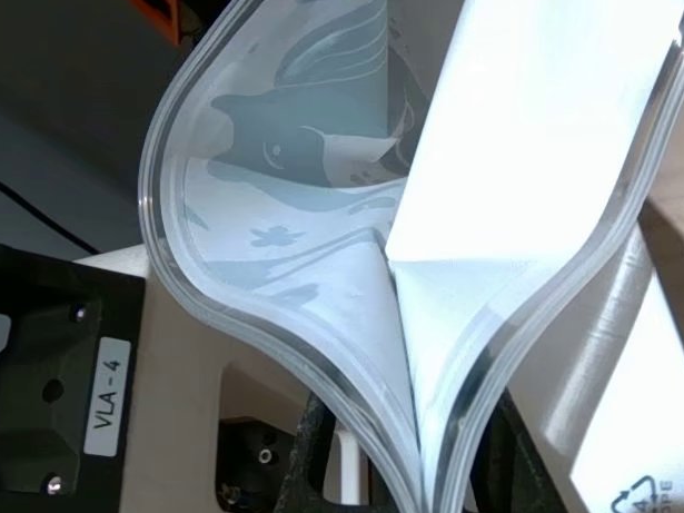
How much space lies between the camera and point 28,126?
0.938 m

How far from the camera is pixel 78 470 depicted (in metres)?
0.221

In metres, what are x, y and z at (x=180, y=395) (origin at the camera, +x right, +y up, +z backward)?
(-0.060, -0.051, -0.262)

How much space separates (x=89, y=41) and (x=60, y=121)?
0.141 m

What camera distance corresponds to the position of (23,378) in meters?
0.241

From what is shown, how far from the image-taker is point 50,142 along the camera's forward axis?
971 mm

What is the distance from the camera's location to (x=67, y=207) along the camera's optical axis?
1.090 meters

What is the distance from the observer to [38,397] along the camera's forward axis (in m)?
0.234

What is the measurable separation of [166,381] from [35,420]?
0.046m

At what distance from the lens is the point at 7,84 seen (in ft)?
2.877

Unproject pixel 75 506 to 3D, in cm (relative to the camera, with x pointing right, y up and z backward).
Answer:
(-8.3, -7.8, -21.7)

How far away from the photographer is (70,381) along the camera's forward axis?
23.3 cm

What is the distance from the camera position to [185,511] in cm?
25.2

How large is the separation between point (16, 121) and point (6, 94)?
0.046m

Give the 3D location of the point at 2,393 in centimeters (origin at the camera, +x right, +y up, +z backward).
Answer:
(-11.7, -4.7, -24.2)
